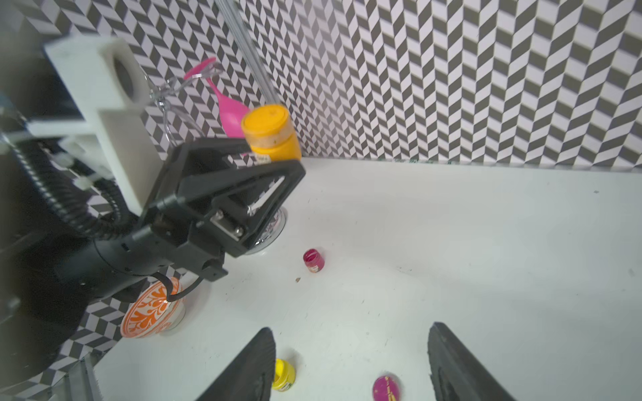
Which of the open yellow jar located at (x=283, y=373) or the magenta lid located at (x=385, y=387) does not have the other one to its left, from the camera's view?

The open yellow jar.

Someone behind the camera is looking at the open yellow jar located at (x=283, y=373). Which way should they turn their head to see the magenta lid located at (x=385, y=387), right or left?

Right.

With focus locked on the open magenta jar located at (x=313, y=260), does the magenta lid located at (x=385, y=387) sit behind the focus or in front of the focus?

In front of the focus.

